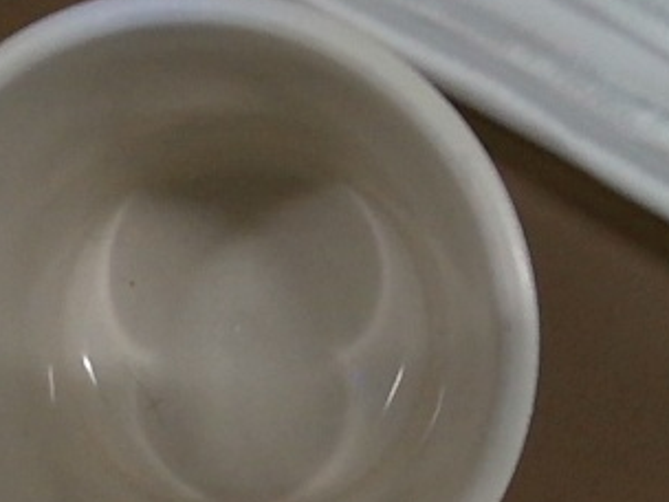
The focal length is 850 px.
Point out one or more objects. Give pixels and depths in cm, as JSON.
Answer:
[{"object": "mug", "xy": [194, 333], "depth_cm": 18.7}]

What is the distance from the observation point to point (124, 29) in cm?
11.5

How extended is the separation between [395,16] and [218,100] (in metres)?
0.10

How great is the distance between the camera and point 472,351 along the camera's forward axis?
0.14 m

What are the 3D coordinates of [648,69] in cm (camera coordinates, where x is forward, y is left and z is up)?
(23.1, -7.9, 4.5)

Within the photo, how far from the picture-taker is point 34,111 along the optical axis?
0.13 meters

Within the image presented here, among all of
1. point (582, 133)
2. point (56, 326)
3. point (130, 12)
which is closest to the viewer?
point (130, 12)

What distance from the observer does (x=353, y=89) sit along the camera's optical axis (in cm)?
12.5

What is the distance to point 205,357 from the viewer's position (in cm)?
18.6

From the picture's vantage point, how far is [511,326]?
12.0 centimetres

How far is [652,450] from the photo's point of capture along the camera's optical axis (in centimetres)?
23.1

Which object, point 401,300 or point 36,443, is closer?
point 36,443

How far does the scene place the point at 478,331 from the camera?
134 mm

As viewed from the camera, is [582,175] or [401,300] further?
[582,175]

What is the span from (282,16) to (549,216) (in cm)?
13.3

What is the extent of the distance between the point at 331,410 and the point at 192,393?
31mm

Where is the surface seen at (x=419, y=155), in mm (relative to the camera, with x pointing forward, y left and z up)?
(128, -12, 14)
